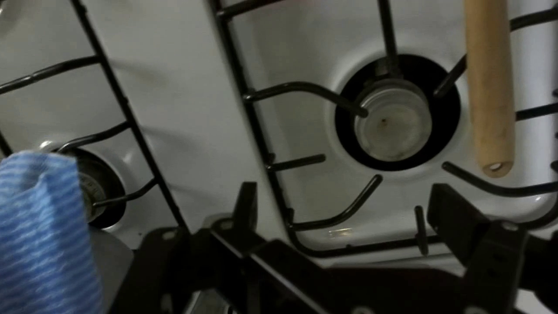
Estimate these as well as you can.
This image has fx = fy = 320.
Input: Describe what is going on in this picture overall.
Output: The view looks down on a white stovetop with dark metal grates over round burners. A blue patterned cloth is at the lower left, and a light wooden handle or rod reaches in from the top right. Dark gripper parts are visible along the bottom edge.
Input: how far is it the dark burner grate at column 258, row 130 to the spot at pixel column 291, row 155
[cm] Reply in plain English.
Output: Around 4.3 cm.
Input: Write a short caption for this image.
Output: Robot gripper above a white stovetop
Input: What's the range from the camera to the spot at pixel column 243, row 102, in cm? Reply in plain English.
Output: 26.6 cm.
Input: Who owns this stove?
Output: The photo can't tell.
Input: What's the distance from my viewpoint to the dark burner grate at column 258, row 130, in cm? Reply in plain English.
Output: About 27.5 cm from the camera.
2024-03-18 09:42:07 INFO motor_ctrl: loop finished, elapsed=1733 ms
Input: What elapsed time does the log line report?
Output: The log line reports an elapsed time of 1733 ms.
